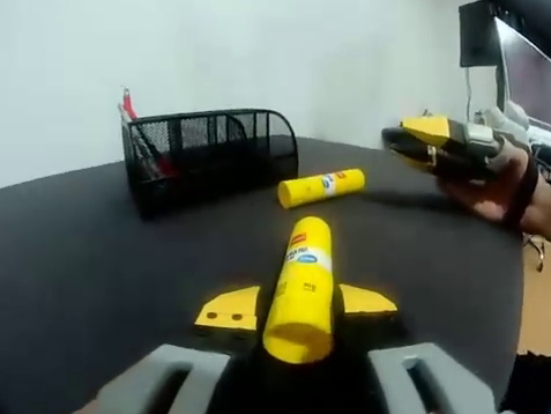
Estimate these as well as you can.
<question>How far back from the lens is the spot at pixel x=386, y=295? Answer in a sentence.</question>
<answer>The spot at pixel x=386, y=295 sits 0.140 meters from the camera.</answer>
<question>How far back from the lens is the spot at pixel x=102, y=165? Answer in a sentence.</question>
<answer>The spot at pixel x=102, y=165 sits 0.472 meters from the camera.</answer>
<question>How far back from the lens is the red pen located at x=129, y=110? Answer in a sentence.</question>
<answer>The red pen located at x=129, y=110 sits 0.276 meters from the camera.</answer>
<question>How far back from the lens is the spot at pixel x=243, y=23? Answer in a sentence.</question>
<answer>The spot at pixel x=243, y=23 sits 0.577 meters from the camera.</answer>
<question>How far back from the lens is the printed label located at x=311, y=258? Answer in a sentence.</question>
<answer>The printed label located at x=311, y=258 sits 0.130 meters from the camera.</answer>
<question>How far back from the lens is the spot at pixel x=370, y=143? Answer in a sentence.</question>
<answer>The spot at pixel x=370, y=143 sits 1.143 meters from the camera.</answer>
